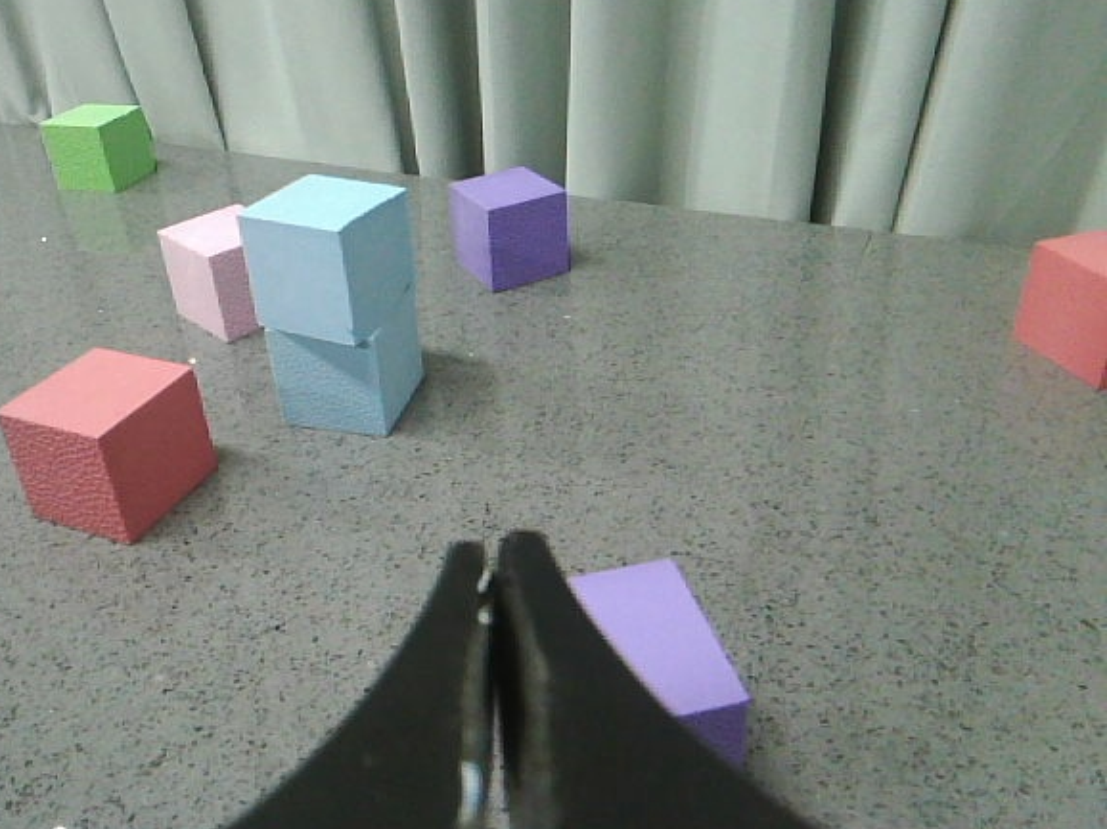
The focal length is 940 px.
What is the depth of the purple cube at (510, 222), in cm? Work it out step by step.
True size ≈ 8.0 cm
Opposite edges: (503, 171), (519, 284)
Size in pixels = √((519 − 503)² + (284 − 171)²) = 114 px
Distance from the camera = focal length × true size ÷ size in pixels = 940 × 8.0 ÷ 114 = 66.0 cm
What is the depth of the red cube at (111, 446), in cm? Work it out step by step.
True size ≈ 9.0 cm
Opposite edges: (28, 498), (199, 392)
Size in pixels = √((199 − 28)² + (498 − 392)²) = 201 px
Distance from the camera = focal length × true size ÷ size in pixels = 940 × 9.0 ÷ 201 = 42.1 cm
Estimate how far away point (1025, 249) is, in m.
0.644
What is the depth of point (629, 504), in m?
0.436
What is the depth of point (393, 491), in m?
0.454
